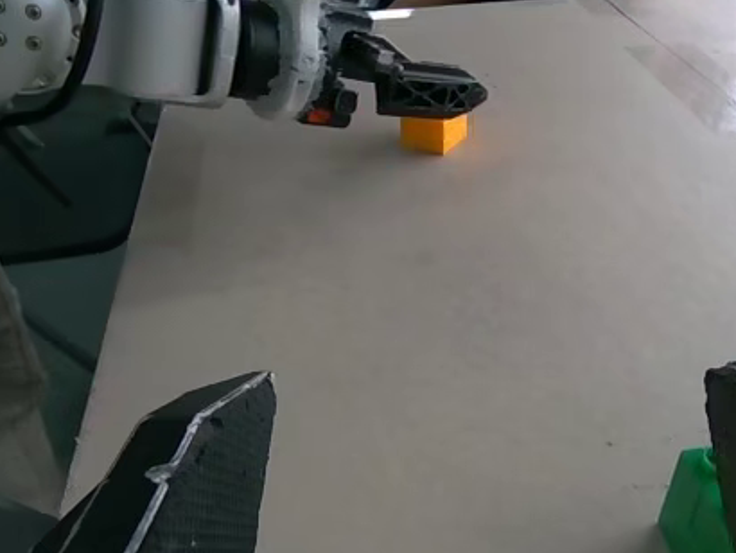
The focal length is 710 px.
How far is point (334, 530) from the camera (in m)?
0.226
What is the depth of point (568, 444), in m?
0.252
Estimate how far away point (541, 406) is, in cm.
26.7
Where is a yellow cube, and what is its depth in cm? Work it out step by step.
Location: (420, 133)
Opposite edges: (401, 137), (467, 133)
Size in pixels = √((467 − 401)² + (137 − 133)²) = 66 px
Physical size ≈ 4.0 cm
Distance from the camera = focal length × physical size ÷ size in pixels = 710 × 4.0 ÷ 66 = 43.0 cm
